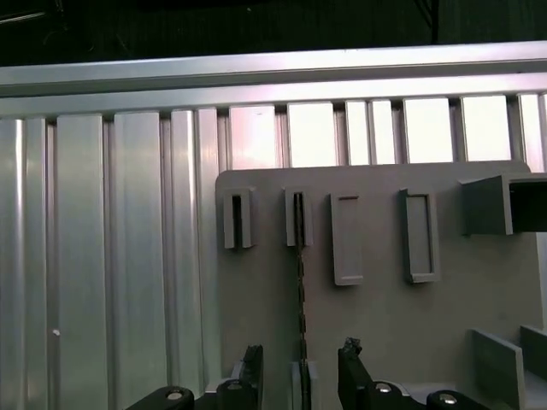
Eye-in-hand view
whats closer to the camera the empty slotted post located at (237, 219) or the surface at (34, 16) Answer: empty slotted post located at (237, 219)
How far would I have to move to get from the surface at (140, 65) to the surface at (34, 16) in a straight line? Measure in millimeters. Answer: 1114
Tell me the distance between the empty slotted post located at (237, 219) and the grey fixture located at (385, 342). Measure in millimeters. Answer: 123
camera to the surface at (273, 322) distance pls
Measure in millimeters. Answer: 216
